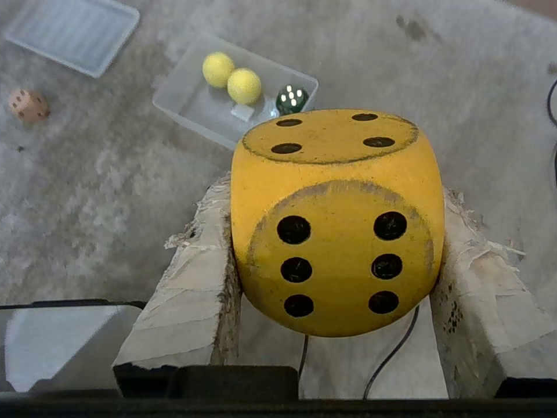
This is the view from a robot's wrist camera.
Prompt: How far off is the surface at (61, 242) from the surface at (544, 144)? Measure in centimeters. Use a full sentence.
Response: distance from the surface at (544, 144) to the surface at (61, 242) is roughly 95.2 centimetres

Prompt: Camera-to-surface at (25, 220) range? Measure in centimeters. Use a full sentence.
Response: Relative to the camera, the surface at (25, 220) sits at a depth of 77.0 centimetres.

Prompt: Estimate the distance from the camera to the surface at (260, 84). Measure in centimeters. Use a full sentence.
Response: Along the camera's viewing axis, the surface at (260, 84) is 73.8 centimetres out.

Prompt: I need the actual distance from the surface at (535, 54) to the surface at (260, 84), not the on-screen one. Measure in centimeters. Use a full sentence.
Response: distance from the surface at (535, 54) to the surface at (260, 84) is roughly 56.4 centimetres

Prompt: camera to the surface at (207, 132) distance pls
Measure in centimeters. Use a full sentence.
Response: By my estimate, the surface at (207, 132) is 72.8 centimetres from the camera.

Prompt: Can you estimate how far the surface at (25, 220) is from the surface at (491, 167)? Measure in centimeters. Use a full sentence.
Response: The distance of the surface at (491, 167) from the surface at (25, 220) is about 91.6 centimetres.

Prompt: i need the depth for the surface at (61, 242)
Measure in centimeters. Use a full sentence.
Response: The range from the camera to the surface at (61, 242) is 74.8 centimetres.

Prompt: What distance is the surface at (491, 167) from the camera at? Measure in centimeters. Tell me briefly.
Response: The surface at (491, 167) sits 67.8 centimetres from the camera.

